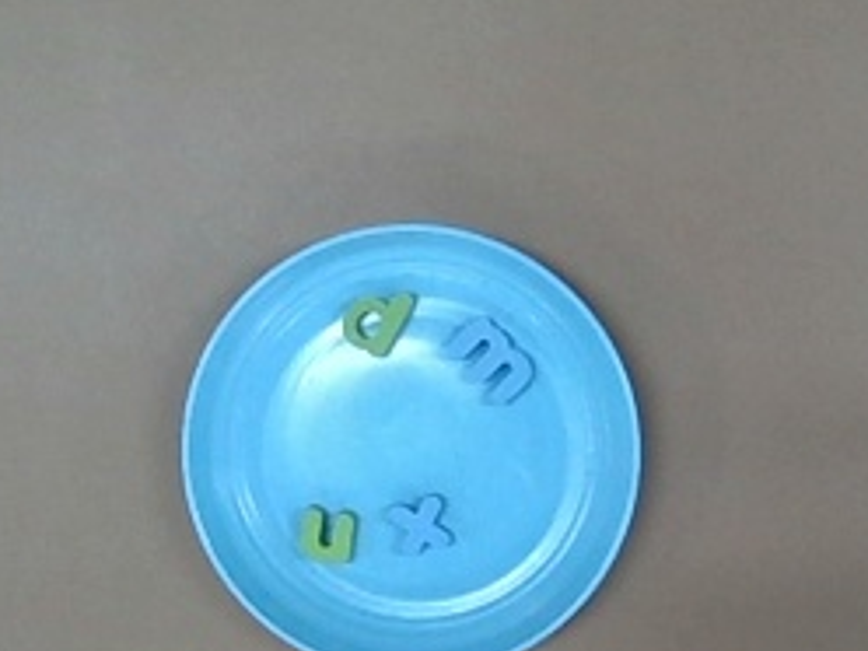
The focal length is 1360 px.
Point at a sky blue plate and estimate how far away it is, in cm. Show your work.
Position in the image: (407, 439)
Edge pixels: (183, 451), (638, 451)
Span in pixels = 638 - 183 = 455 px
Actual span ≈ 19.9 cm
Distance from the camera = focal length × actual span / span in pixels = 1360 × 19.9 / 455 = 59.5 cm
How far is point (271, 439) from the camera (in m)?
0.61
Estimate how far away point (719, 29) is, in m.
0.60
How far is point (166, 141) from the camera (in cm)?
60.3
